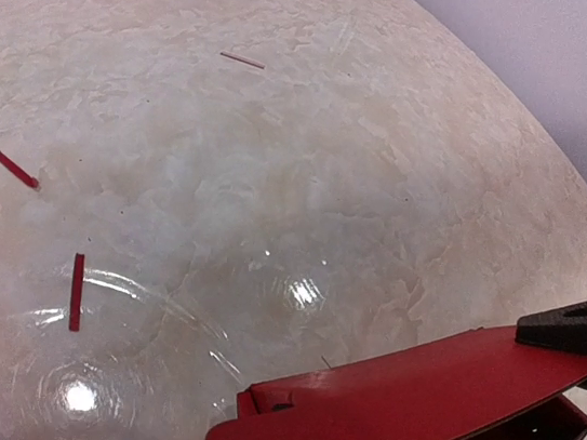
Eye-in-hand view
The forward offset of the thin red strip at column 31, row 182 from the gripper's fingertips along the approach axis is 10 cm.
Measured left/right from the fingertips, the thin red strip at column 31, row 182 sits 13 cm left.
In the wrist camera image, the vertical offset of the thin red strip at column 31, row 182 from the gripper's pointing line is 4 cm up.
